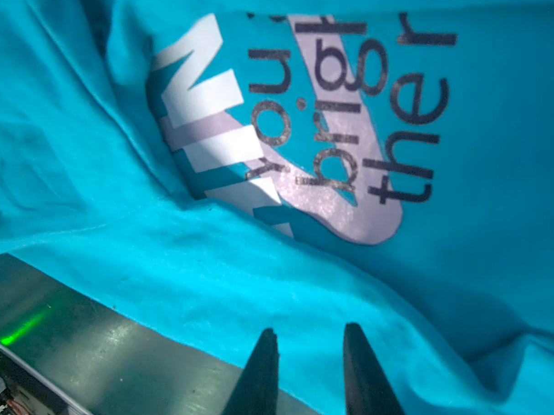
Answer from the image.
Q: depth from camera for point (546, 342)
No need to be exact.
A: Around 86 millimetres.
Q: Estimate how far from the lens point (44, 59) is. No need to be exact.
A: Around 101 millimetres.
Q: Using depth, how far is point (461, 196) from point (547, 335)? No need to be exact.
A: Around 48 millimetres.
